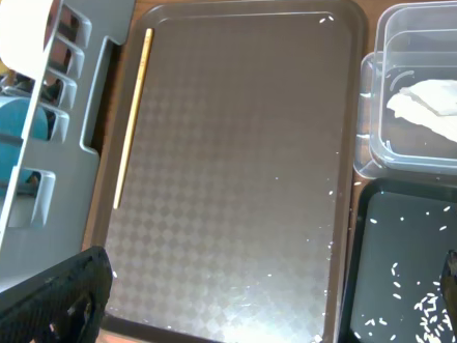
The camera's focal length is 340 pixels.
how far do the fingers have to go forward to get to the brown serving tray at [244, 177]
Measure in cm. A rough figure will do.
27 centimetres
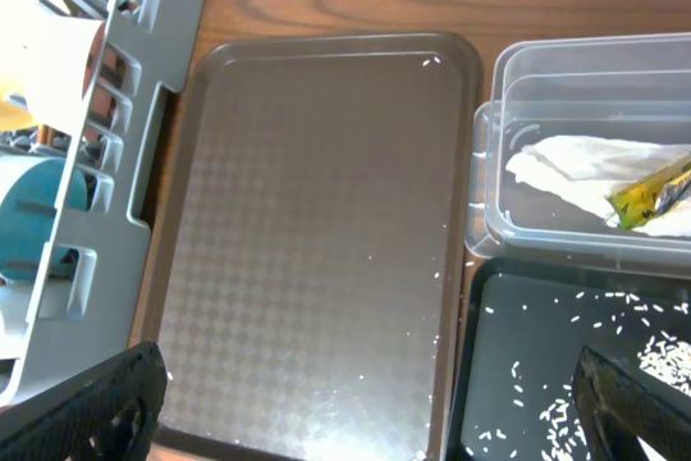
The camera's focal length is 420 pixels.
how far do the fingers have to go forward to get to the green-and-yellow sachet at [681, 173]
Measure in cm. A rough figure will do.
20 centimetres
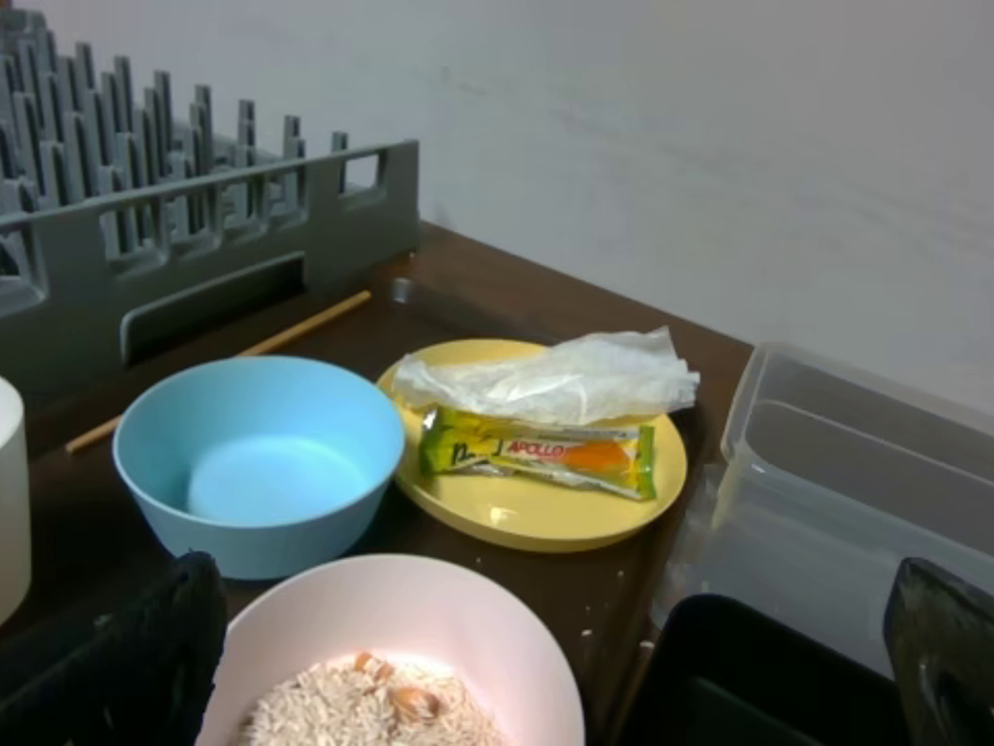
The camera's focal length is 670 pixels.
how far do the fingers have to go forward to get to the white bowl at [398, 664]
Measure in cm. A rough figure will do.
11 centimetres
